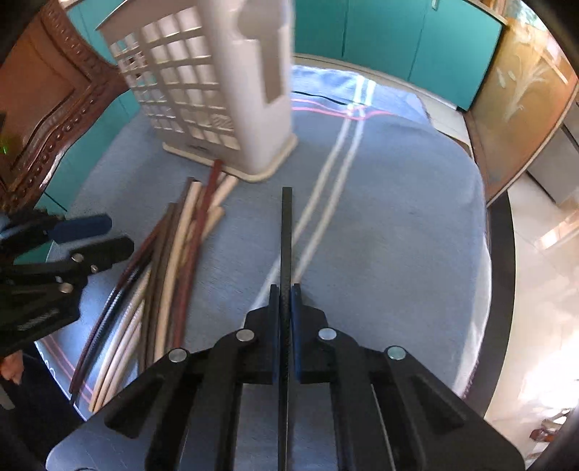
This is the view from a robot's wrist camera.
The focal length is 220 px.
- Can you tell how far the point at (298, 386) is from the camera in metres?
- 0.103 metres
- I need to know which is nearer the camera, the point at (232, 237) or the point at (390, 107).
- the point at (232, 237)
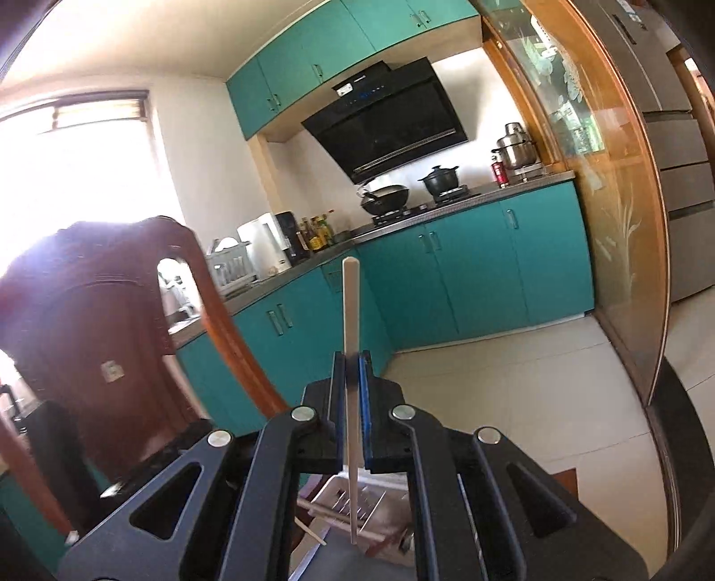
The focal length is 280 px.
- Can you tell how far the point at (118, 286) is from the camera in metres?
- 0.261 metres
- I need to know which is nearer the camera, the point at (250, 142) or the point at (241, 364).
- the point at (241, 364)
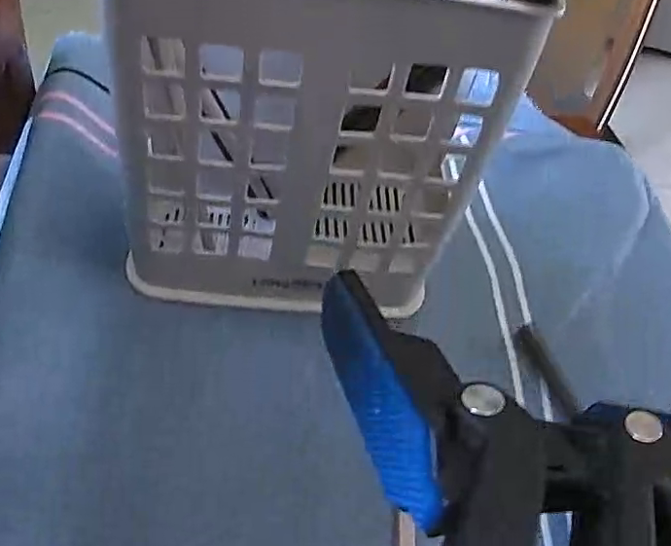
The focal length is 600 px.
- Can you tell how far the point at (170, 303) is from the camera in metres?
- 0.258 metres
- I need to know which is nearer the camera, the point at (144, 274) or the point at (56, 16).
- the point at (144, 274)
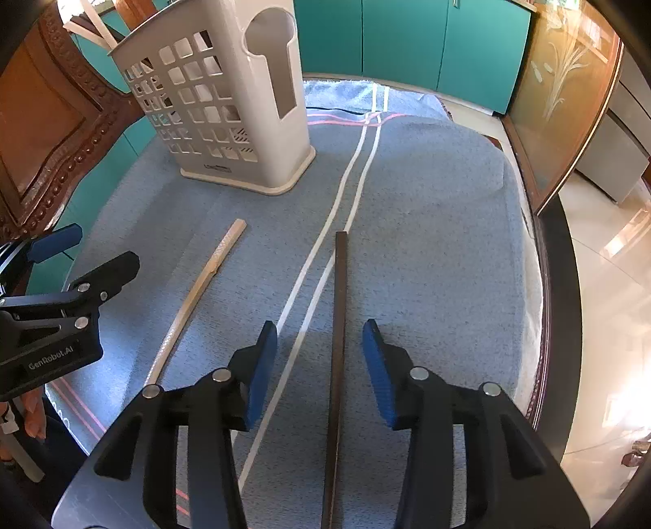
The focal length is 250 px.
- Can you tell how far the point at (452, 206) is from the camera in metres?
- 0.151 metres
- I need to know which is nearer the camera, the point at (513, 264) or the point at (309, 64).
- the point at (513, 264)
